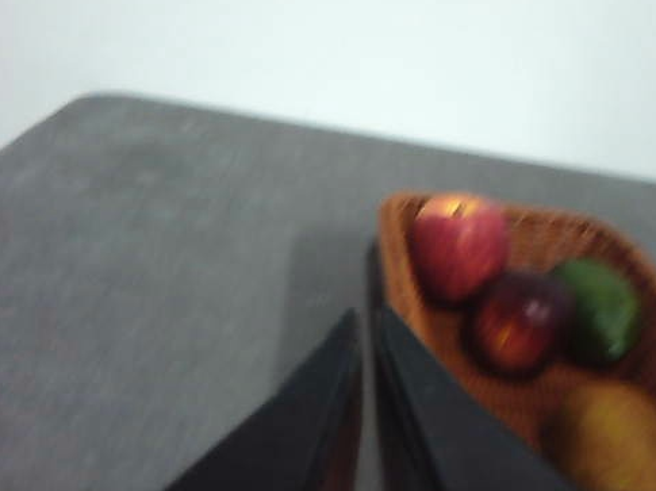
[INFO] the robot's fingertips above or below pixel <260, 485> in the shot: Above
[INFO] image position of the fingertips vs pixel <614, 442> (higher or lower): Higher
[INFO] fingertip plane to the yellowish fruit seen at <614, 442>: 11.3 cm
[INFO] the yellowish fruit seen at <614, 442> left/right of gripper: Right
